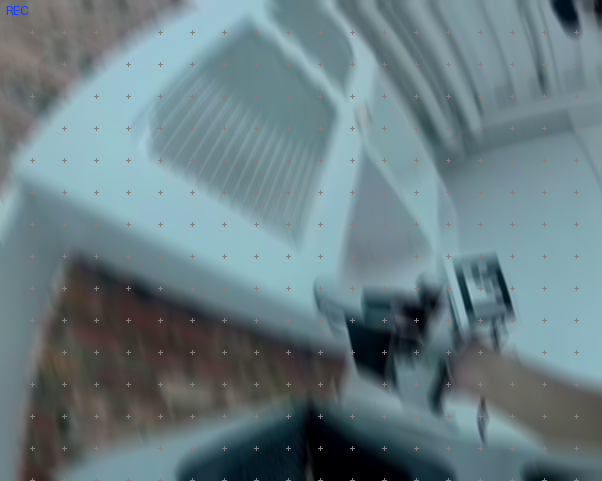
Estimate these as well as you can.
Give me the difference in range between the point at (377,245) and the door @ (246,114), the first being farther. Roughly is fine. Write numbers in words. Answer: forty-five centimetres
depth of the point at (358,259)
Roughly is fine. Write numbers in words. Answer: seventy-four centimetres
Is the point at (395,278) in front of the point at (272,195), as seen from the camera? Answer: no
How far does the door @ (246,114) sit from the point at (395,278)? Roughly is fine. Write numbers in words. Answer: fifty-seven centimetres
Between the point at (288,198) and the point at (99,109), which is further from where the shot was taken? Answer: the point at (288,198)
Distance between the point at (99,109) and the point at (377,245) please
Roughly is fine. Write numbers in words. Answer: sixty-seven centimetres
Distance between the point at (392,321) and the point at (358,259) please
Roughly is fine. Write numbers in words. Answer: fifty-four centimetres
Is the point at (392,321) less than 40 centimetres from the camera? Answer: yes
